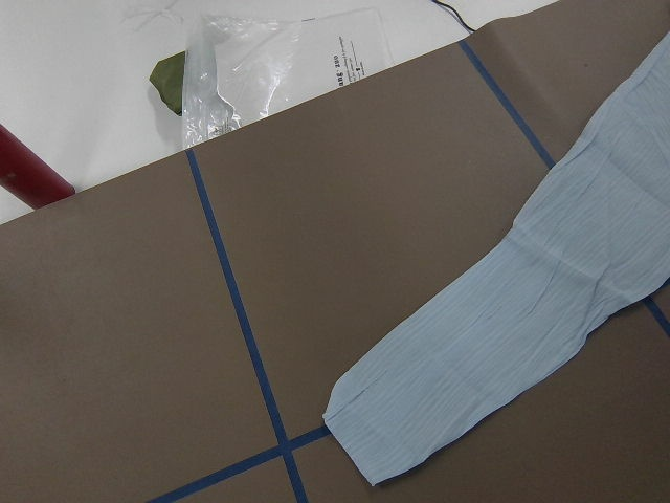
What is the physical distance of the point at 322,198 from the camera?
1.961ft

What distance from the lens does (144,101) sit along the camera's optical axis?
82.7cm

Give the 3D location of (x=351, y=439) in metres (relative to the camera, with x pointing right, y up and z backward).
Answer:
(0.015, -0.183, -0.482)

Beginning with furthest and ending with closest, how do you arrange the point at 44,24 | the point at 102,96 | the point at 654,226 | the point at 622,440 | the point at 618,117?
the point at 44,24 > the point at 102,96 > the point at 618,117 > the point at 654,226 > the point at 622,440

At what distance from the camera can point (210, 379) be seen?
523 mm

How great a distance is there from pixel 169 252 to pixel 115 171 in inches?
10.48

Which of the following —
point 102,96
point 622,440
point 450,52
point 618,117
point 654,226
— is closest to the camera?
point 622,440

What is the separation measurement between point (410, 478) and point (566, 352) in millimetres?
200

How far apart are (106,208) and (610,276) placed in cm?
60.5

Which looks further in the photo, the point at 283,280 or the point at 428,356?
the point at 283,280

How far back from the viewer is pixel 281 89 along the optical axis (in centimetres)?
79.4

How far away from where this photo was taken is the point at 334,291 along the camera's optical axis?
54.7 cm

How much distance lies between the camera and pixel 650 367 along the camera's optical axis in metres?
0.48

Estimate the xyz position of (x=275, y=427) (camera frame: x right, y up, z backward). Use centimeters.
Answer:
(-6.1, -17.6, -49.7)

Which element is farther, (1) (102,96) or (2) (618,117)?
(1) (102,96)

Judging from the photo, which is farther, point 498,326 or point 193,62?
point 193,62

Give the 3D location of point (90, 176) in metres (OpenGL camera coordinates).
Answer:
(-0.389, 0.124, -0.773)

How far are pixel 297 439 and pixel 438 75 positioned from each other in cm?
48.6

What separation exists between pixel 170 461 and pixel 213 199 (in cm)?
30.5

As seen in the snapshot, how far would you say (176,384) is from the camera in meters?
0.53

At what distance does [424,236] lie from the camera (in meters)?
0.56

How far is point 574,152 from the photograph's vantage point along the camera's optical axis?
1.898 ft

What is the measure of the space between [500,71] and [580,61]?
102 millimetres
